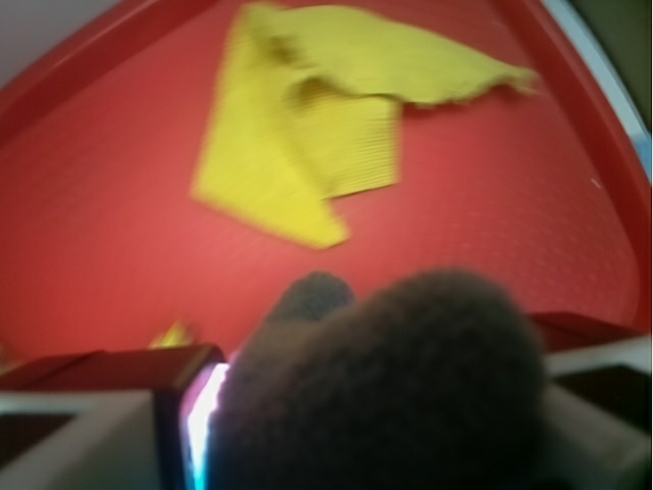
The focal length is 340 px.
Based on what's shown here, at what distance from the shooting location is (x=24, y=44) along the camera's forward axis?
0.160 m

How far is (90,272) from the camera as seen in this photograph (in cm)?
17.2

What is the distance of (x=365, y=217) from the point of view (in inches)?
6.71

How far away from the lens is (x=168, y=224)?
0.562 ft

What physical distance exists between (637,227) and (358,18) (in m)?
0.183

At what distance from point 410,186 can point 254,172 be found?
7.9 cm

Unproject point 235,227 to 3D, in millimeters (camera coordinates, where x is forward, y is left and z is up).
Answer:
(171, 38, 12)

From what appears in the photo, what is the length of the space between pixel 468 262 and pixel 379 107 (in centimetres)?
9.0

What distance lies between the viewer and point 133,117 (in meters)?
0.171

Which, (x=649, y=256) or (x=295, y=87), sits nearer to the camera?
(x=295, y=87)

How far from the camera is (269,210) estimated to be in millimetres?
165

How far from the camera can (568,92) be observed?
16.4 centimetres

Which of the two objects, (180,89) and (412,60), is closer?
(412,60)

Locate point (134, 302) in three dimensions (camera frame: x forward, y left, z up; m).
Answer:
(0.172, 0.091, -0.027)

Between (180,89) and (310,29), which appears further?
(180,89)

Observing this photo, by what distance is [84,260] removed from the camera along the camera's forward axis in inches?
6.77

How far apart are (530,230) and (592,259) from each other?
4.1cm

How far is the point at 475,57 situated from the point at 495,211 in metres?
0.078

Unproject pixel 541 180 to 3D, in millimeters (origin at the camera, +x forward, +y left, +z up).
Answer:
(171, -122, 37)

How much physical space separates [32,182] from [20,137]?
27 mm

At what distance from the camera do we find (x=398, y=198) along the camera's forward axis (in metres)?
0.171
